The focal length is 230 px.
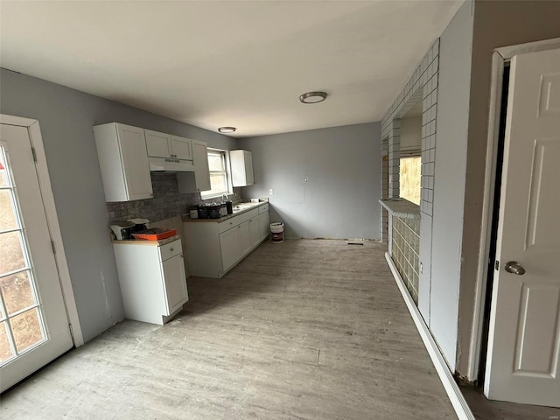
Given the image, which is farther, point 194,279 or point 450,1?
point 194,279

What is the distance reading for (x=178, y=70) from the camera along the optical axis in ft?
6.21

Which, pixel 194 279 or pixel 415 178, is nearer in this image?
pixel 194 279

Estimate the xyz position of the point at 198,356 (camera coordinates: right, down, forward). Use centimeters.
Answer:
(-69, 124, 195)

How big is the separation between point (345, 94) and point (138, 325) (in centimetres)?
345

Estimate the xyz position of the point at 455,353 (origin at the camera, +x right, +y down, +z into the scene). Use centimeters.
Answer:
(114, 93, 149)

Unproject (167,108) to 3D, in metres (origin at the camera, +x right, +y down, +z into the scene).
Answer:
(-1.37, -1.25, 2.81)

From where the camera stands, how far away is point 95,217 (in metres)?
2.29

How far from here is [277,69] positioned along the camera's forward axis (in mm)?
1975

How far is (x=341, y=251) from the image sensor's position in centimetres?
423

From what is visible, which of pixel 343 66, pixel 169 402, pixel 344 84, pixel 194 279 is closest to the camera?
pixel 169 402

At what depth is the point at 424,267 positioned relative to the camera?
201 cm

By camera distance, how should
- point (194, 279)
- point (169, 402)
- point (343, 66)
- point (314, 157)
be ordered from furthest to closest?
1. point (314, 157)
2. point (194, 279)
3. point (343, 66)
4. point (169, 402)

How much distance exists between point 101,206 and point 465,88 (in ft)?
10.2

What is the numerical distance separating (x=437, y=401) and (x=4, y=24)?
3324 millimetres

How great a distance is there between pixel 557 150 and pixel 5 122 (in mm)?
3421

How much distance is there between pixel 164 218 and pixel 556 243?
3.62 meters

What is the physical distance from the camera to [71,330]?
2.08 meters

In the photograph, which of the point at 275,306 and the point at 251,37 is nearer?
the point at 251,37

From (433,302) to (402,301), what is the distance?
2.53 ft

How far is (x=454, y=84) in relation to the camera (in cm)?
141

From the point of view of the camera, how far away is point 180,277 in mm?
2578

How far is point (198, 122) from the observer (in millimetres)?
3598
